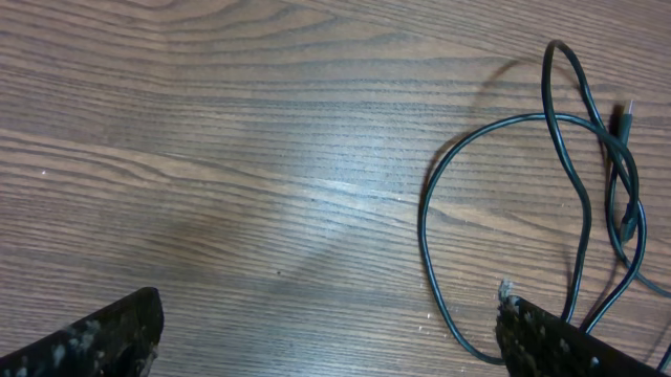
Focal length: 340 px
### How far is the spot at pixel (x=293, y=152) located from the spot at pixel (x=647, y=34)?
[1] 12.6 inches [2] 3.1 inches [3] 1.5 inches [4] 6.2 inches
1

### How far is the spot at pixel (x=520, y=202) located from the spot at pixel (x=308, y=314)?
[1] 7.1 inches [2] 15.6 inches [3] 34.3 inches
1

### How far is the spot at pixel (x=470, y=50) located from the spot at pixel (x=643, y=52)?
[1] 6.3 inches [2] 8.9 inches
1

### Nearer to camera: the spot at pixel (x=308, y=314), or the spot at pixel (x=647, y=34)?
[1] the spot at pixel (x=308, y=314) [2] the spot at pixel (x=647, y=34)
1

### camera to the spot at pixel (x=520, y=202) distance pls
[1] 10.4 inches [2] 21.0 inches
1

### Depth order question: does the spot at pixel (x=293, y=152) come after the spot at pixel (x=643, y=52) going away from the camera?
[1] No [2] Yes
1

